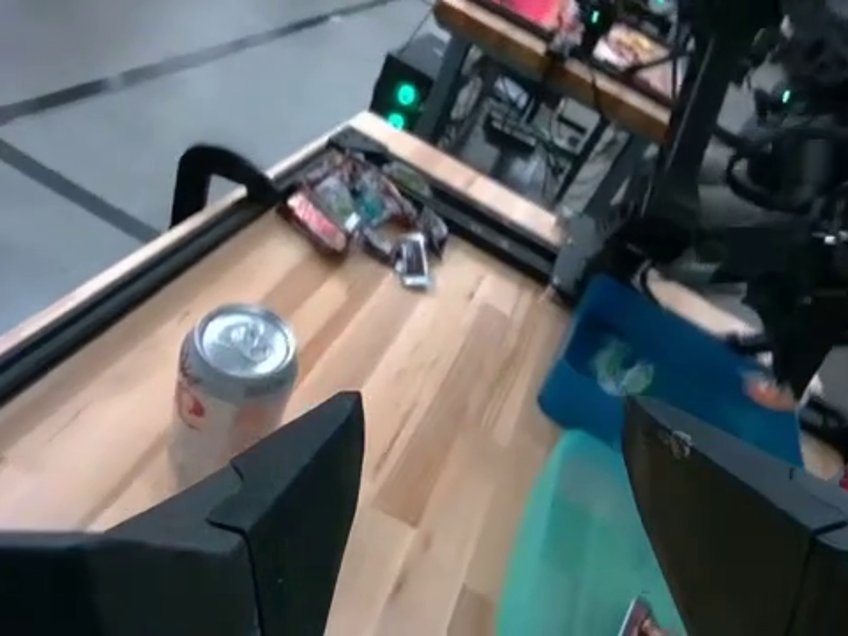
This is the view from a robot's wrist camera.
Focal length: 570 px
Question: In the left-right direction, how far is the can at (237, 373) from the fingers in cm? No need to be exact. Leave out the unit. Positive means right.
Answer: -12

Question: What is the remaining forward travel for the fingers to reach the can at (237, 373) in cm? No need to be exact. Leave out the unit.
Answer: 18

